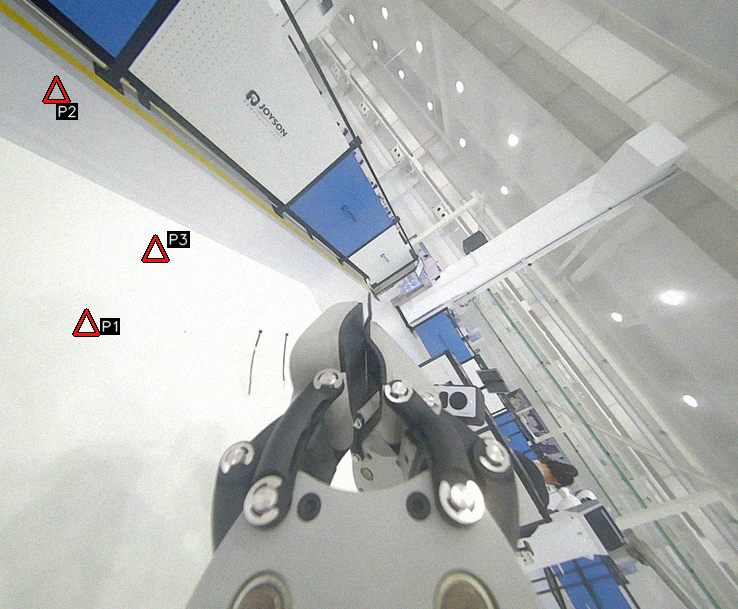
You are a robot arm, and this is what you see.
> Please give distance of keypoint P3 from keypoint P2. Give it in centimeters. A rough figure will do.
142 cm
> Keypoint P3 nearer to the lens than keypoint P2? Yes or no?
Yes
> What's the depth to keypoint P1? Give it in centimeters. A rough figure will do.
25 cm
